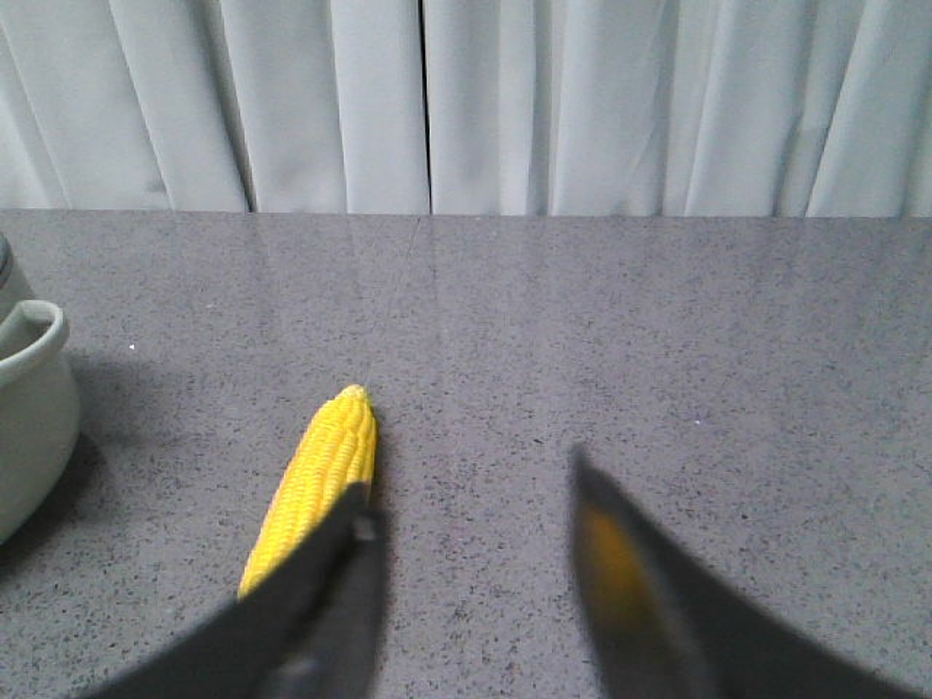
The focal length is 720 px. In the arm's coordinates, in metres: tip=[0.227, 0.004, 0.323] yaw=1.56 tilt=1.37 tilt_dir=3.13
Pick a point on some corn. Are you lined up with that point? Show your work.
Corn: pixel (335, 457)
Spot straight below the gripper: below the image
Error right in the image: about -0.080 m
Error up in the image: about 0.209 m
Image right, in the arm's axes = (cos(yaw), sin(yaw)) = (cos(1.56), sin(1.56)) = (0.011, 1.000)
Image up, in the arm's axes = (-sin(yaw), cos(yaw)) = (-1.000, 0.011)
Move = error right * image right + error up * image up = -0.080 * (0.011, 1.000) + 0.209 * (-1.000, 0.011) = (-0.210, -0.078) m
Goal = tip + move = (0.227, 0.004) + (-0.210, -0.078) = (0.017, -0.074) m
Length of the move = sqrt((-0.210)^2 + (-0.078)^2) = 0.224 m
Lined up (within 0.02 m)? 0.224 >= 0.02, so no
